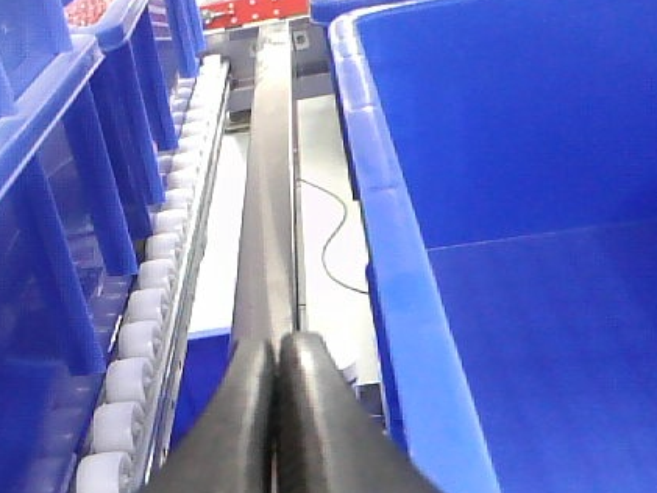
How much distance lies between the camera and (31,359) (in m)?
0.364

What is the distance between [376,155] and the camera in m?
0.281

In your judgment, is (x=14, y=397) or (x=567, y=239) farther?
(x=567, y=239)

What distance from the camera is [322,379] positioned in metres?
0.105

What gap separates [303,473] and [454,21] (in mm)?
370

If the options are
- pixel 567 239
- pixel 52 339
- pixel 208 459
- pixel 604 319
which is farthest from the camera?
pixel 567 239

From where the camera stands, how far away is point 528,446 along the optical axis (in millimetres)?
366

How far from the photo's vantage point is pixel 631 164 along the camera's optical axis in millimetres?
471

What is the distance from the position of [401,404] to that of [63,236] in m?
0.268

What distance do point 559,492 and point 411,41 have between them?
0.234 meters

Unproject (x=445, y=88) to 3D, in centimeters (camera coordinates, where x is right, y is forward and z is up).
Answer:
(6.6, 43.6, 8.9)

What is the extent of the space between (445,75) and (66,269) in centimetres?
23.1

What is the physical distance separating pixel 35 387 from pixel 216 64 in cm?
58.7

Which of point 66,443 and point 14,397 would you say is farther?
point 66,443

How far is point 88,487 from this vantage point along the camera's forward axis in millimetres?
379

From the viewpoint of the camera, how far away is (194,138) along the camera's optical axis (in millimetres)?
745

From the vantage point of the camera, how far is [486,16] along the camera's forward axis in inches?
16.49

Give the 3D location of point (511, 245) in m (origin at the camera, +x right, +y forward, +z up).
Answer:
(0.113, 0.493, 0.001)

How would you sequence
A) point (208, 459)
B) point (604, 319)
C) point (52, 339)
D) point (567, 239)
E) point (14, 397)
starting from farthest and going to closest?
point (567, 239), point (604, 319), point (52, 339), point (14, 397), point (208, 459)

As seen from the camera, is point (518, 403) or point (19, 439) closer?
point (19, 439)

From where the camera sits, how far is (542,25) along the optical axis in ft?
1.388

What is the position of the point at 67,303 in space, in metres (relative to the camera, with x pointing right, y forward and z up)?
(-0.138, 0.405, -0.030)

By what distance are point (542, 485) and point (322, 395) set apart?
27.5 centimetres
